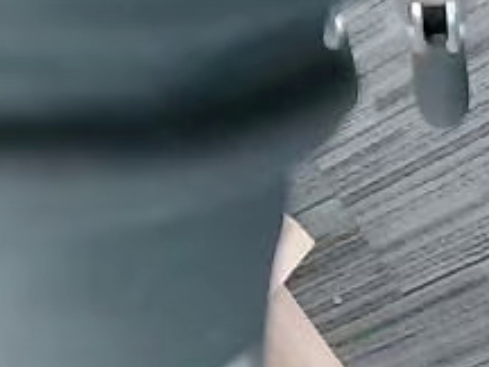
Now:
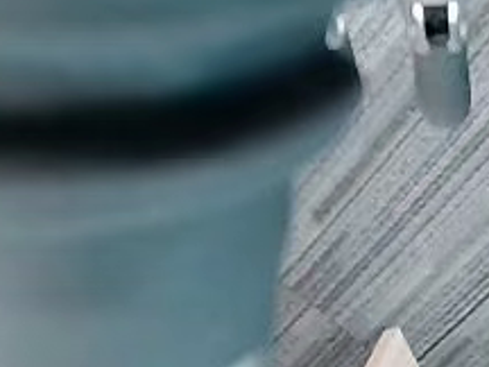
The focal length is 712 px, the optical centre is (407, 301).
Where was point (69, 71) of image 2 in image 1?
on the gripper
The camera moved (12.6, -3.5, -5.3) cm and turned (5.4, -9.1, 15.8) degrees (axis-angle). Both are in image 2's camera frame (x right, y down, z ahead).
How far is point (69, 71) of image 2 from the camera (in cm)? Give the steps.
Same point in image 1: it moves with the camera, so can't triangulate
Estimated depth ≈ 5.3 cm
